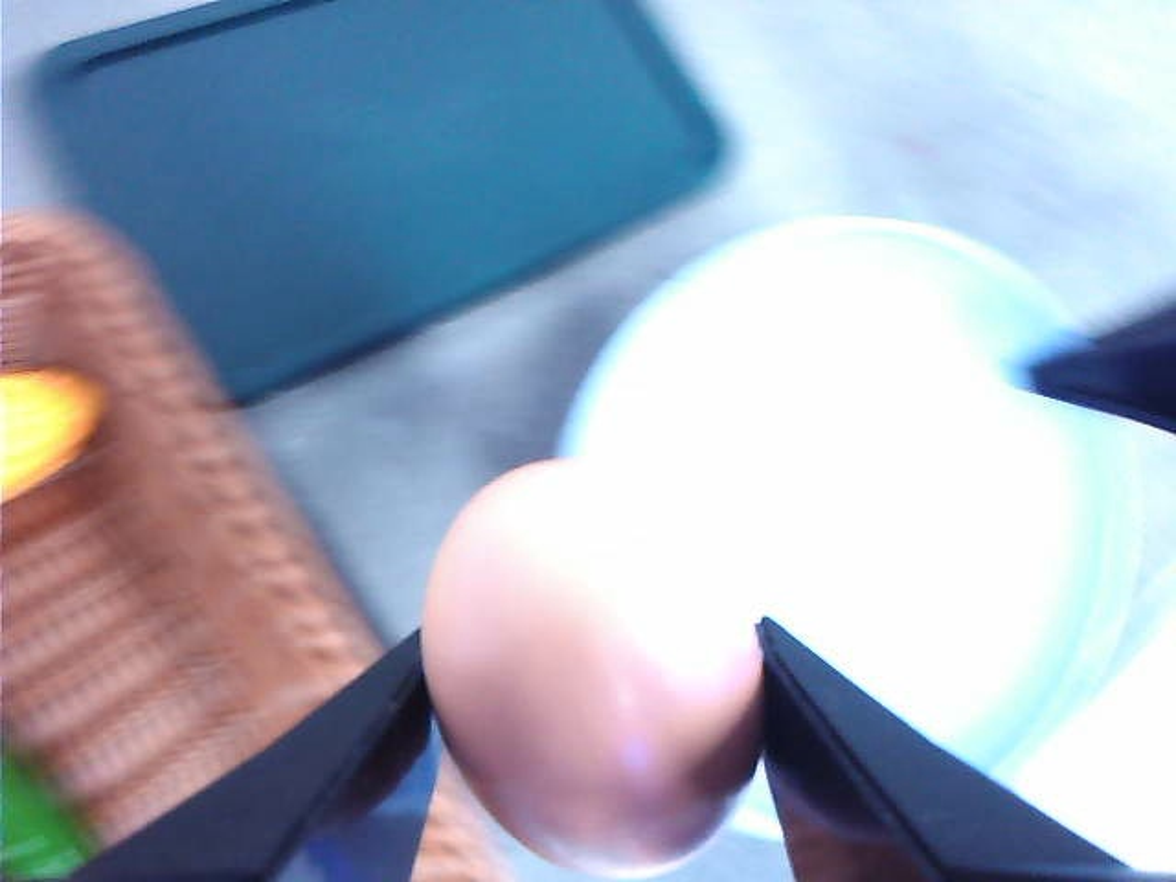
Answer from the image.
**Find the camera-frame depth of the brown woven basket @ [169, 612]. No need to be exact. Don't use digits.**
twenty-eight centimetres

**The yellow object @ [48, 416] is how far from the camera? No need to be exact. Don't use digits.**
twenty-seven centimetres

